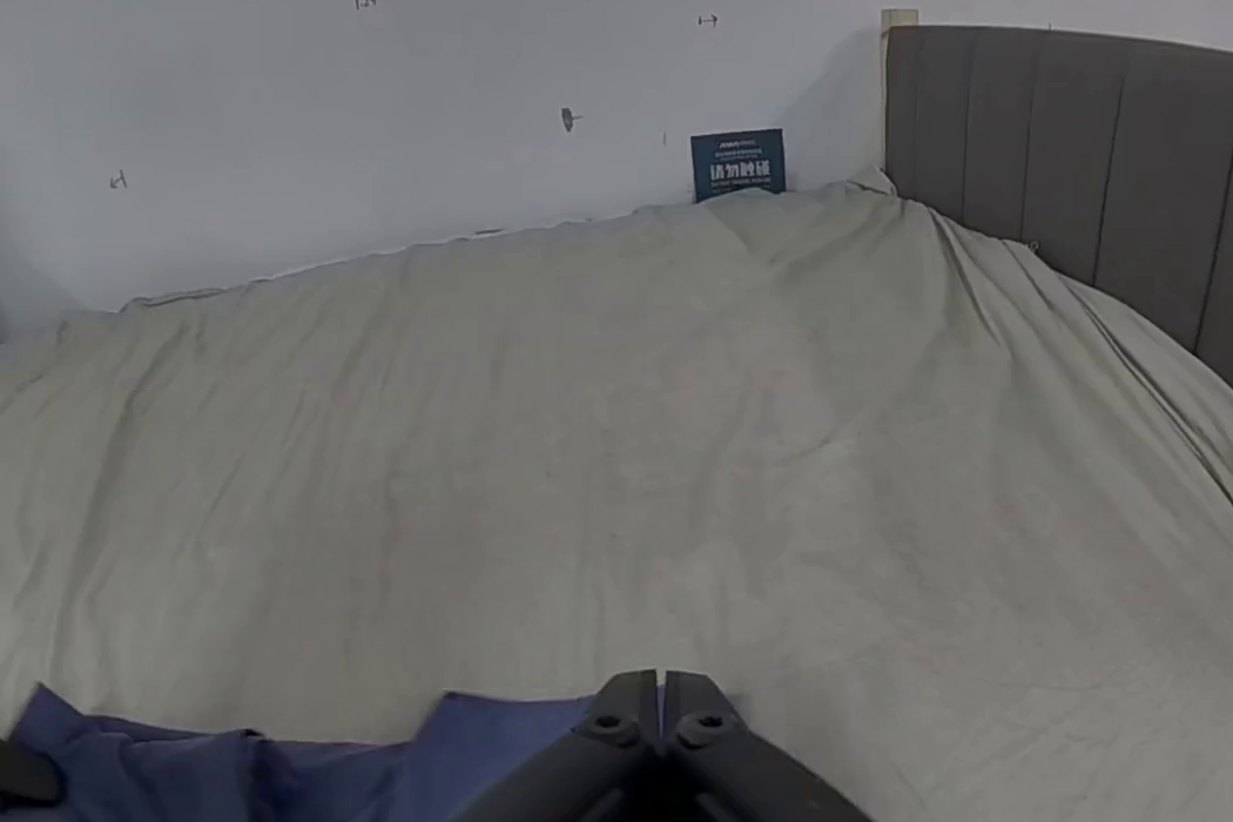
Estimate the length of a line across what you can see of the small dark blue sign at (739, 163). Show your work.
Physical size ≈ 17.3 cm
Opposite edges: (693, 168), (783, 159)
Size in pixels = √((783 - 693)² + (168 - 159)²) = 90 px
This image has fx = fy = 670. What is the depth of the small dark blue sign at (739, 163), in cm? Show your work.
Distance = focal length · physical size / size in pixels = 670 · 17.3 / 90 = 128.8 cm
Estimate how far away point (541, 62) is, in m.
1.074
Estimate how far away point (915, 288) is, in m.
0.684
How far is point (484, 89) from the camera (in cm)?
108.1
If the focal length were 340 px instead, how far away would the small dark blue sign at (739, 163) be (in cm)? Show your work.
Distance = focal length · physical size / size in pixels = 340 · 17.3 / 90 = 65.4 cm
